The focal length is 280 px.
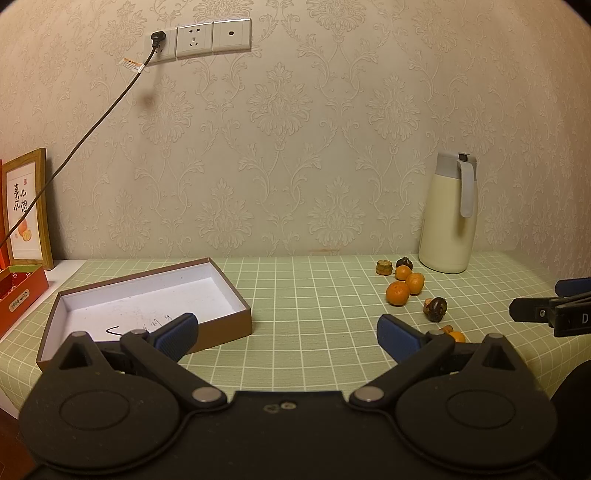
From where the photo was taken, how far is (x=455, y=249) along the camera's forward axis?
0.523m

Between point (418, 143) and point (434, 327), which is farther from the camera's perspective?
point (418, 143)

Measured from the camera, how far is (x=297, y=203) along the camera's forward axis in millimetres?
622

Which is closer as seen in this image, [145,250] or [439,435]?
[439,435]

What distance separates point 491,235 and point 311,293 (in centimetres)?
60.7

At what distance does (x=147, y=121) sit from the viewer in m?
0.530

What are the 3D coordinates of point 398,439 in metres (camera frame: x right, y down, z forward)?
(0.023, 0.040, 0.045)

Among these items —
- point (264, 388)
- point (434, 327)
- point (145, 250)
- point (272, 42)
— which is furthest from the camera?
point (145, 250)

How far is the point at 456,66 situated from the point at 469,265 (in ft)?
1.712

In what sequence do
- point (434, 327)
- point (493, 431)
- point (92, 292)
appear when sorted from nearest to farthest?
point (493, 431), point (434, 327), point (92, 292)

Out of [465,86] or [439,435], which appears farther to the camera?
[465,86]

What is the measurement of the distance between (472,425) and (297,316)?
0.396 metres

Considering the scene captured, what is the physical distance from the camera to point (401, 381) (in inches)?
2.57

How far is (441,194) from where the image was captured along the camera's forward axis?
517 millimetres

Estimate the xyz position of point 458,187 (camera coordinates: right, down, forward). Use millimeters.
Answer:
(344, -129, 480)

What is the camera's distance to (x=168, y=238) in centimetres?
63.5

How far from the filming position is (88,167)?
0.552 m

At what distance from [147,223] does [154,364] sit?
0.638 m

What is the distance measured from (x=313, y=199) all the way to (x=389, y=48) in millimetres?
421

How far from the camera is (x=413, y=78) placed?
517 millimetres

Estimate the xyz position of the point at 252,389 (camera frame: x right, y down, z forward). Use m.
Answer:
(-0.044, 0.162, 0.289)

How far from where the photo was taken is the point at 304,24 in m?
0.467

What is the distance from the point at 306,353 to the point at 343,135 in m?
0.459
